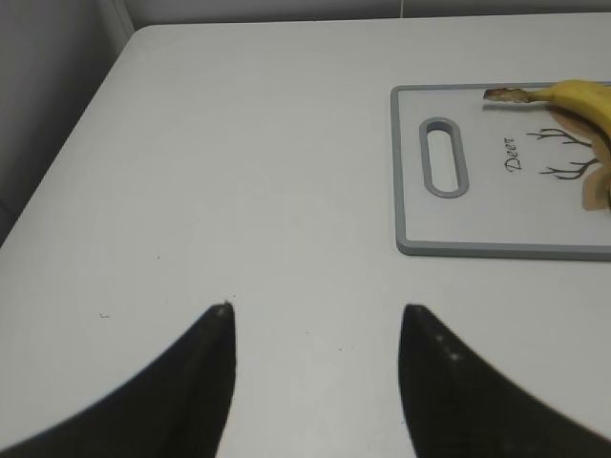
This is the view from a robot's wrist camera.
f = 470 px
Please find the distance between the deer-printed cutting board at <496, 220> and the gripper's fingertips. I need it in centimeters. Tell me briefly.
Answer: Approximately 32.9 cm.
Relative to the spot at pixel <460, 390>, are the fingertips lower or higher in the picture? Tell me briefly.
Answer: The fingertips are higher in the picture.
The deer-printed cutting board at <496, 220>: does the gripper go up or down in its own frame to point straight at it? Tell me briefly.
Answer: Go down.
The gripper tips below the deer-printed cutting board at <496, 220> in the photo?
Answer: Yes.
